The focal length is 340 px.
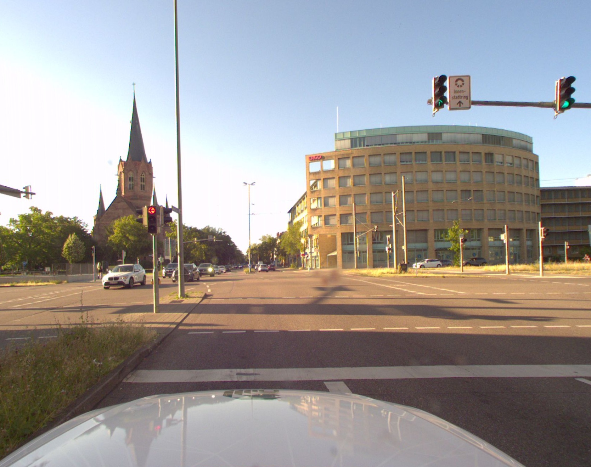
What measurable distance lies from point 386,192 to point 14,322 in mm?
63785

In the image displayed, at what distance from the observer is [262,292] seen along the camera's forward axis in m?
15.5

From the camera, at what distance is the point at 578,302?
12.1 m

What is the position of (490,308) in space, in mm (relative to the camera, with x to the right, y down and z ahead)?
(5454, 2168, 10605)

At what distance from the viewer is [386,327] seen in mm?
7663

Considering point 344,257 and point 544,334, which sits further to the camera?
point 344,257

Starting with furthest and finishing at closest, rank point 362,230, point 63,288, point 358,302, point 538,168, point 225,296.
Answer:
point 538,168 → point 362,230 → point 63,288 → point 225,296 → point 358,302

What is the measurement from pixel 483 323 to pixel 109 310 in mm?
10698

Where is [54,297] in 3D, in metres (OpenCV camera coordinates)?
(-12.71, 3.28, 16.27)

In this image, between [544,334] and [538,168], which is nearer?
[544,334]

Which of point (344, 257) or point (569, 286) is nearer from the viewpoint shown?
point (569, 286)

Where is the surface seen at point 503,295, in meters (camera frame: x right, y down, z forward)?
(7.65, 2.35, 14.00)

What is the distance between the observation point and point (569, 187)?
86438 mm

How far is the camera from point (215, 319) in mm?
8715

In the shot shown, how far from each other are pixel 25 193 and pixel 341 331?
22.4 meters

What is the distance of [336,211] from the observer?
2650 inches

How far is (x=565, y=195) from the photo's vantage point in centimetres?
8989

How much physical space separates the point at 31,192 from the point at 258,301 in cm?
1839

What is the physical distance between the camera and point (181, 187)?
14.0 meters

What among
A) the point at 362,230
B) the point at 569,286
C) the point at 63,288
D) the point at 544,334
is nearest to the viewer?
the point at 544,334

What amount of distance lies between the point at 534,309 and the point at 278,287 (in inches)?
427

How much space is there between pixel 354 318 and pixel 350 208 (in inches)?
2327

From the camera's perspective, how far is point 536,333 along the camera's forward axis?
730 centimetres
